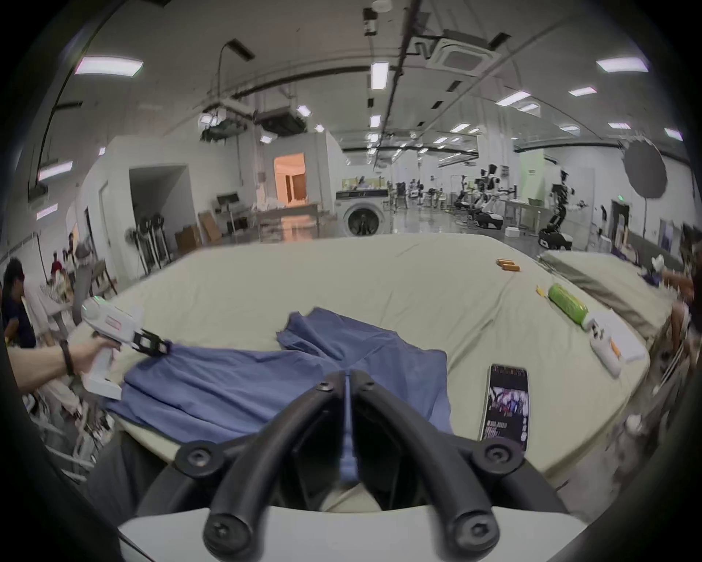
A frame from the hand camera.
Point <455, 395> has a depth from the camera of 247 mm.
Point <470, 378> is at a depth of 267 mm.
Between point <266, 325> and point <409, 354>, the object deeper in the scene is point <266, 325>.
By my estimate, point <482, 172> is 4613 mm from the camera.
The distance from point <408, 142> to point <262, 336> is 8775 mm.
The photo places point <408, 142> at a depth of 6773 mm.
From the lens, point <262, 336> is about 405 mm away.
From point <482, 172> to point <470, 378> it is 6481 mm.
